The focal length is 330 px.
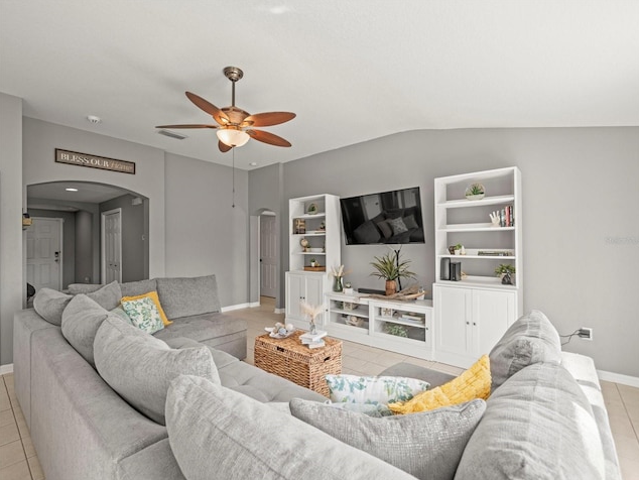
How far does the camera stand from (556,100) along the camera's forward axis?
266 cm

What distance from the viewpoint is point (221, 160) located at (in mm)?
5998

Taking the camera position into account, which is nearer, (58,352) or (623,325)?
(58,352)

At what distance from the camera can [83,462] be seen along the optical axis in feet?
3.56

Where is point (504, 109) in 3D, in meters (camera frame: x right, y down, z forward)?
(1.73, -1.22, 3.06)

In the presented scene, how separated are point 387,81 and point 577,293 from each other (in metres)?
2.77

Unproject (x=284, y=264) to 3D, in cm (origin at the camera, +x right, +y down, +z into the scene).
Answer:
(-64, 46, 607)

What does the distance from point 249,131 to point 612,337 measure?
3.89 m

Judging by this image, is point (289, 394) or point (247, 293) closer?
point (289, 394)

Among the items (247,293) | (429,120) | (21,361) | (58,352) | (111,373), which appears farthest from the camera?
(247,293)

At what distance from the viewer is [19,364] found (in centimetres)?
234

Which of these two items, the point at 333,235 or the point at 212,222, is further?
the point at 212,222

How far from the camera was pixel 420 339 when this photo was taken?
391 cm

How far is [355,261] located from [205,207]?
2.98m

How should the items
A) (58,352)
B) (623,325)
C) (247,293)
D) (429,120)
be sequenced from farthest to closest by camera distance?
(247,293) > (429,120) > (623,325) > (58,352)

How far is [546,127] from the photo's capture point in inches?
133

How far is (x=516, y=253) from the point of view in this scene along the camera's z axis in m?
3.29

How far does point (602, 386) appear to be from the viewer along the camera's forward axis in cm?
302

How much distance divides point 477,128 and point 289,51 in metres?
2.45

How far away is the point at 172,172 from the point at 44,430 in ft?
15.0

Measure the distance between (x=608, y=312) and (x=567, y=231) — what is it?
2.71 ft

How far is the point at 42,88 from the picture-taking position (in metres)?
3.25

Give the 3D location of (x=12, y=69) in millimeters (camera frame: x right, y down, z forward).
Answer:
(-2705, -1505, 2900)
